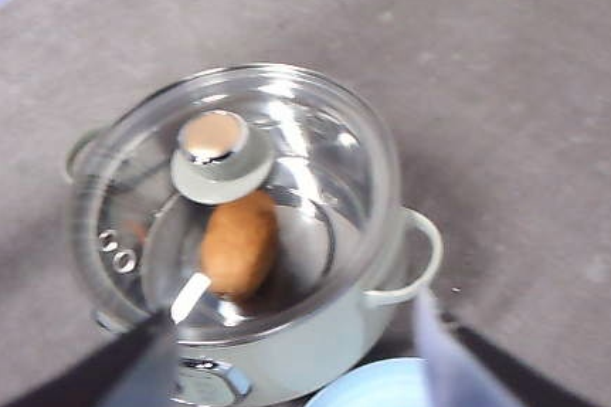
> If this picture were rotated 90 degrees counterclockwise, which of the potato or the lid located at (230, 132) would be further left?
the lid
> Suppose the image is a map with north at the bottom. Is the lid north of the potato?
no
